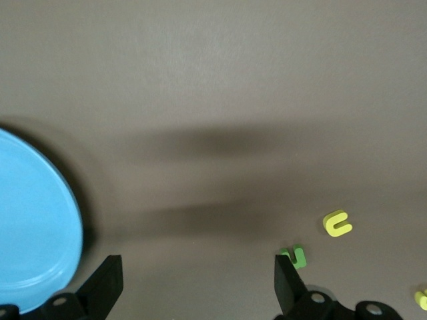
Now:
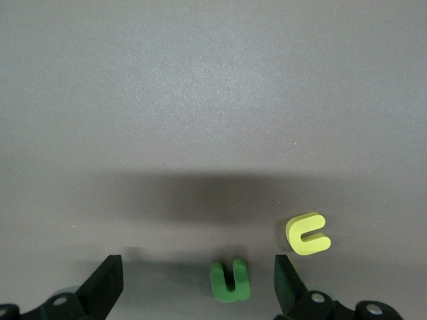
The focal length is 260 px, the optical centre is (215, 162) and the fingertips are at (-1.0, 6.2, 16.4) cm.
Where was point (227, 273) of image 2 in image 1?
[290, 253]
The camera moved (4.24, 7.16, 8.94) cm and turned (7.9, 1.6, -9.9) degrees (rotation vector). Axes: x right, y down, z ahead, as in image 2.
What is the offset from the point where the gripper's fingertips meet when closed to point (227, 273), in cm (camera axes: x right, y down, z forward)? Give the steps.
In image 1: (290, 253)
Lens distortion: small
Corrected for the turn = (290, 253) rotated by (-7.9, -1.6, 9.9) degrees = (266, 307)
Parallax in x = 266 - 227 = 39 px
Pixels from centre = 266 - 215 = 51 px
Depth = (focal length × move right - pixels from centre × move ahead) / parallax = (260 × 4.24 - 51 × 8.94) / 39 = (1102.4 - 455.94) / 39 = 646.46 / 39 = 16.6 cm
Right of the camera = (x - centre x) × depth / focal length = (227 - 215) × 16.6 / 260 = 0.8 cm
Down from the camera = (y - centre y) × depth / focal length = (273 - 162) × 16.6 / 260 = 7.1 cm
Offset = (right, down, depth) - fingertips = (0.8, 7.1, 16.6) - (-1.0, 6.2, 16.4) = (1.8, 0.9, 0.2) cm
Would closing now pinch that exact spot? yes
